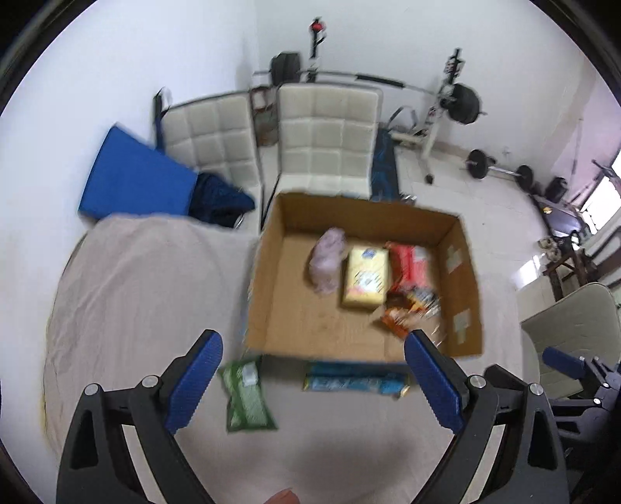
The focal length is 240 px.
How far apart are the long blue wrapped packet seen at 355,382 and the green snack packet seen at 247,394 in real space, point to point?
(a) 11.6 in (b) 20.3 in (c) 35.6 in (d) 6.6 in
d
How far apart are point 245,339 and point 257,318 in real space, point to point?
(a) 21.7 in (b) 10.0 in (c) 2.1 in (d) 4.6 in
c
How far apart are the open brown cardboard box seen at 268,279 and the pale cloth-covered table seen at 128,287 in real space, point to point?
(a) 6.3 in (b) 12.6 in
b
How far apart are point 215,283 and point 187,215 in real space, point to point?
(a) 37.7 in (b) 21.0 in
b
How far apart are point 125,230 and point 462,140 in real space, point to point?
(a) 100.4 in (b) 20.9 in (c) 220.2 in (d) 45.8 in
a
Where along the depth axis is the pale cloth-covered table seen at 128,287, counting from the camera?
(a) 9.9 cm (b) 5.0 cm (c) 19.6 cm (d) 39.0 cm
d
